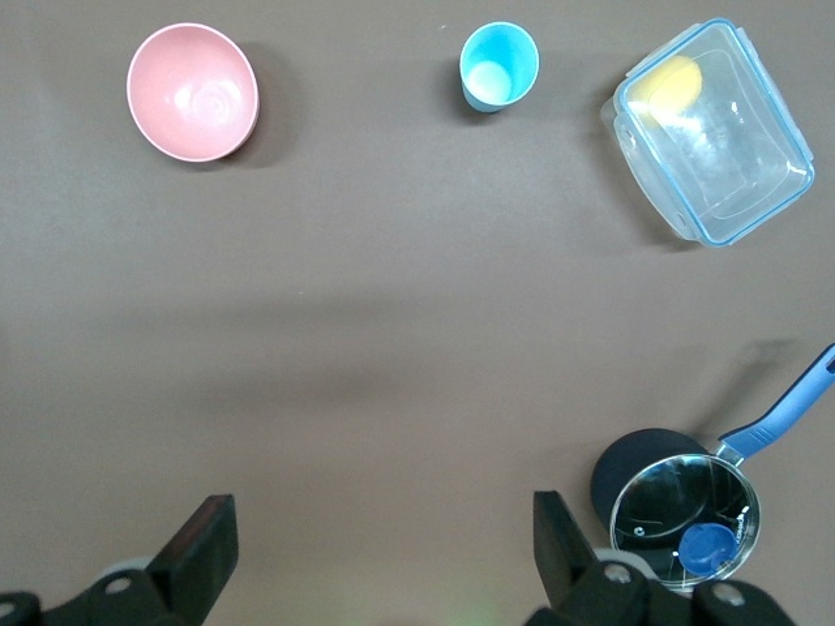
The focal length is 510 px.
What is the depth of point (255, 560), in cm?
67.2
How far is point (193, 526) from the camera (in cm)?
12.8
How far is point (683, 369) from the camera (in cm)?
62.6
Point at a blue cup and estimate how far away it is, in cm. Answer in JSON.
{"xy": [500, 58], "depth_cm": 55.3}
